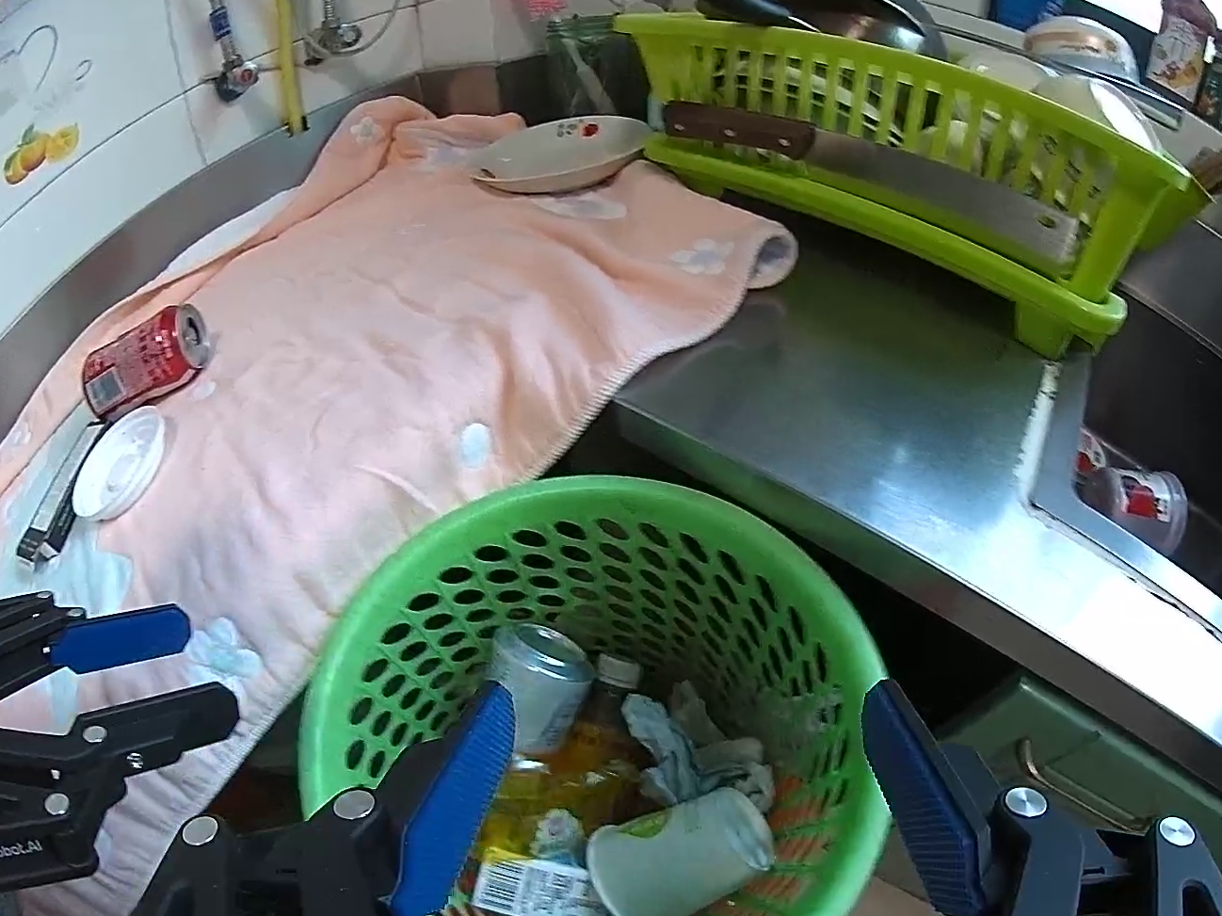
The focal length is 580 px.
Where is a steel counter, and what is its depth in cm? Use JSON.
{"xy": [856, 407], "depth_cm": 29.9}
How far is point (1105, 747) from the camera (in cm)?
24.1
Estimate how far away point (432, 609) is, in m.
0.29
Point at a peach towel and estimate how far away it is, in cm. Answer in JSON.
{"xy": [384, 332], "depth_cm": 32.2}
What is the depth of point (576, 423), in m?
0.30
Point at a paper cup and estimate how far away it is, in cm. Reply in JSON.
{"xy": [675, 858], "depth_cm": 26.7}
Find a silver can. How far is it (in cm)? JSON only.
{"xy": [545, 674], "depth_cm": 30.8}
